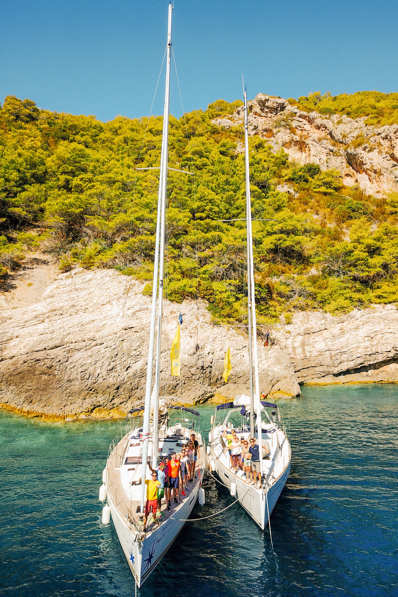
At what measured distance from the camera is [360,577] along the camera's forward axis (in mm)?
8109

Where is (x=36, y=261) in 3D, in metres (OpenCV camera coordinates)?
(-17.46, -3.97, 33.78)

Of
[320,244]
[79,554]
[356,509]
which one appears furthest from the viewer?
[320,244]

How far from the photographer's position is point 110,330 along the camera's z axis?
953 inches

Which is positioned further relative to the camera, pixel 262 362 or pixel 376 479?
pixel 262 362

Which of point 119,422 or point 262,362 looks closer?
point 119,422

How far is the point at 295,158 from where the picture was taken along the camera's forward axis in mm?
58031

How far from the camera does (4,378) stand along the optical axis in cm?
2194

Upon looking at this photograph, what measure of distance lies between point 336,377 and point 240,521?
21.7 meters

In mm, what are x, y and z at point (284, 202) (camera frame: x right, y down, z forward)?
(11335, -12632, 41469)

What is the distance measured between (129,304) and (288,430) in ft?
50.7

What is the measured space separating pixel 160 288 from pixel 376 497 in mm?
11110

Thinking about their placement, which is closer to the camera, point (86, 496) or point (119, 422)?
point (86, 496)

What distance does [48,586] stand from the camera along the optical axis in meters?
7.91

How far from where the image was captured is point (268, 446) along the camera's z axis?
13.5m

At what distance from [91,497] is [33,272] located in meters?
25.8

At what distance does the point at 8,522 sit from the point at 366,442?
1629cm

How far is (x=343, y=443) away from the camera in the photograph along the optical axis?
53.8ft

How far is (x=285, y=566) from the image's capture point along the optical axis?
8484mm

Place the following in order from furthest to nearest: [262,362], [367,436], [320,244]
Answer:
[320,244]
[262,362]
[367,436]

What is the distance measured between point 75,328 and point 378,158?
54.9 meters

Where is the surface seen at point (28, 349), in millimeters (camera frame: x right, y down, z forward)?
(-12181, 3616, 22500)

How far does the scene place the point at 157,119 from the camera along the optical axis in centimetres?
5644
